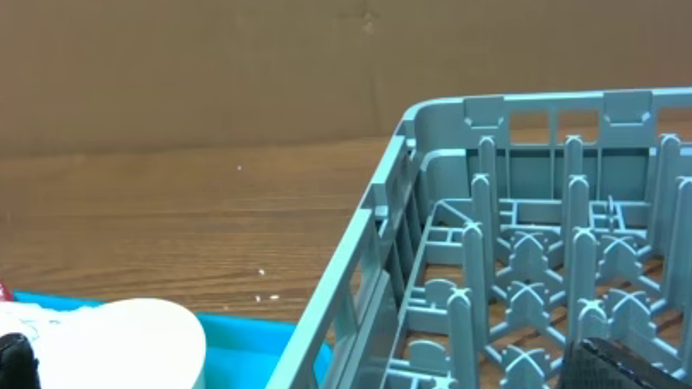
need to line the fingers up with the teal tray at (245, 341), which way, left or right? left
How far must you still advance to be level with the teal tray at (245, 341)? approximately 210 mm
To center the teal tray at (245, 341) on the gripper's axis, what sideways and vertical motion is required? 37 mm left / 187 mm down
